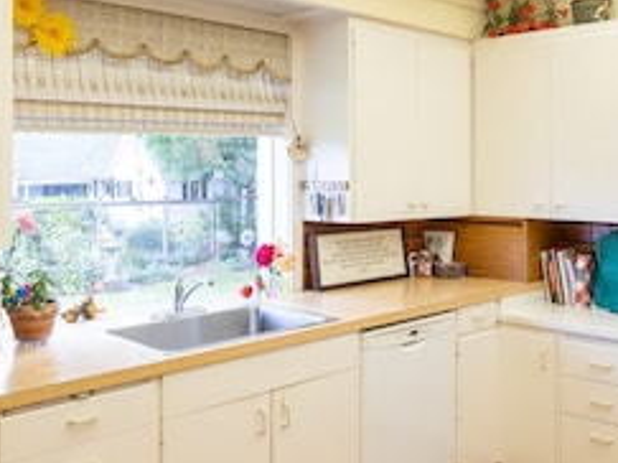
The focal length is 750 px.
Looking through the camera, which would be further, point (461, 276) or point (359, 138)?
point (461, 276)

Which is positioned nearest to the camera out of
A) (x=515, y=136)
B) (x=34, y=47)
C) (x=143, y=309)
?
(x=34, y=47)

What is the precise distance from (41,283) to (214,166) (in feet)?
3.66

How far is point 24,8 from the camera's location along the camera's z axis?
8.19 feet

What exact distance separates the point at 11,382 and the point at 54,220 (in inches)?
37.7

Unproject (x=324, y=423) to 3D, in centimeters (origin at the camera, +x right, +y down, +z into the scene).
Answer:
(5, 69, 279)

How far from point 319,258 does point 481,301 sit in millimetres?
774

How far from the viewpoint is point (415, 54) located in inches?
143

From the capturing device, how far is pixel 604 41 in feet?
11.3

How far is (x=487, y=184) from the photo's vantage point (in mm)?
3935

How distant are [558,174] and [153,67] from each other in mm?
2003

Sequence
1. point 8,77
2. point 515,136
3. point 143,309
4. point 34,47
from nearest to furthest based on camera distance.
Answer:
point 8,77 → point 34,47 → point 143,309 → point 515,136

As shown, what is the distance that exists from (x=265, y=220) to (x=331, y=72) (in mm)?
769

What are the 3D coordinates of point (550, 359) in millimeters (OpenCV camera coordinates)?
(1073, 561, 3426)

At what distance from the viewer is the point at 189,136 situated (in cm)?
321

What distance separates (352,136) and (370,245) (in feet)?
2.35

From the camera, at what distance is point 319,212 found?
11.5ft

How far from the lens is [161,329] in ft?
9.58

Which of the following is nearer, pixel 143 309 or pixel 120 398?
pixel 120 398

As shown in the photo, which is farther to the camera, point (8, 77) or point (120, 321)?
point (120, 321)

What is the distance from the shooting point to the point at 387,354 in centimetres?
304

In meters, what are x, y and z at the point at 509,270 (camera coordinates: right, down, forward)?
(1.04, 0.19, 3.95)

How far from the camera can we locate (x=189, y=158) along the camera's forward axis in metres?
3.28
